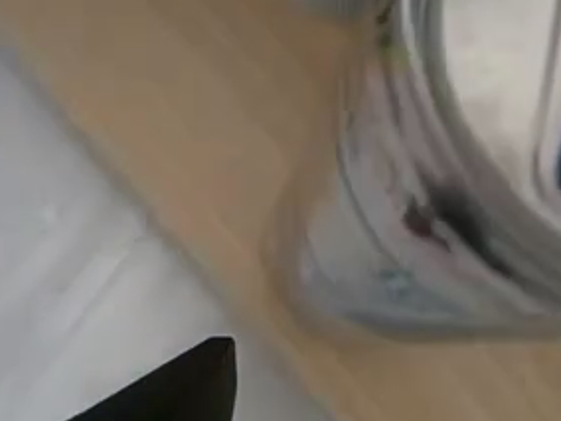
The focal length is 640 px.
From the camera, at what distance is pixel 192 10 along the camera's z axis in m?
0.194

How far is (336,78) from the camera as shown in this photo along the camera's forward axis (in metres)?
0.194

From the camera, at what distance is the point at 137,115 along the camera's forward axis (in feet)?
0.608

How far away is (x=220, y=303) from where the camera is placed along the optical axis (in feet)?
0.731

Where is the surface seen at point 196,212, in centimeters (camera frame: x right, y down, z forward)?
(-2.3, 0.1, 18.1)

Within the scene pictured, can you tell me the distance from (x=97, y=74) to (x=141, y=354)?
0.299ft

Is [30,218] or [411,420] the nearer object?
[411,420]

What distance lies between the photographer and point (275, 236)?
18.1 cm

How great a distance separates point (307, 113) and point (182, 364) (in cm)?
11.3

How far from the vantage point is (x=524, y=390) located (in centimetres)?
17.9

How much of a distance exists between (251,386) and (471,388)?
76mm

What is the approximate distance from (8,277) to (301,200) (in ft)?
0.341

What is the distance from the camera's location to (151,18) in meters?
0.192

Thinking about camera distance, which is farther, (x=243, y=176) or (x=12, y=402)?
(x=12, y=402)

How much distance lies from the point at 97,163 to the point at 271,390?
99mm

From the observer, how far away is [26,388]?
8.29 inches

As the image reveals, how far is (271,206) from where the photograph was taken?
0.601 ft

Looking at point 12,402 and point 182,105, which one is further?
point 12,402

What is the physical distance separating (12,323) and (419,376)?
0.132 meters

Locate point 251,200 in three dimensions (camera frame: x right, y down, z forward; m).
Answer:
(-0.008, -0.003, 0.183)

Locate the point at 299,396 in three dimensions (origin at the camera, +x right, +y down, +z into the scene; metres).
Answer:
(0.007, 0.064, 0.218)
